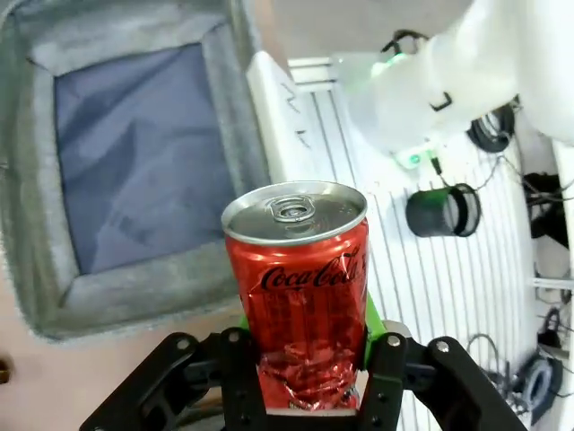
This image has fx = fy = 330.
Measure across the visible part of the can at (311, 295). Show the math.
True size: about 4.3 cm
Opposite edges: (239, 295), (366, 295)
Apparent size = 366 - 239 = 127 px
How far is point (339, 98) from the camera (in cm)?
49.4
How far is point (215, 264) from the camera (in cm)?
28.6
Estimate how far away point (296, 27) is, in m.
1.234
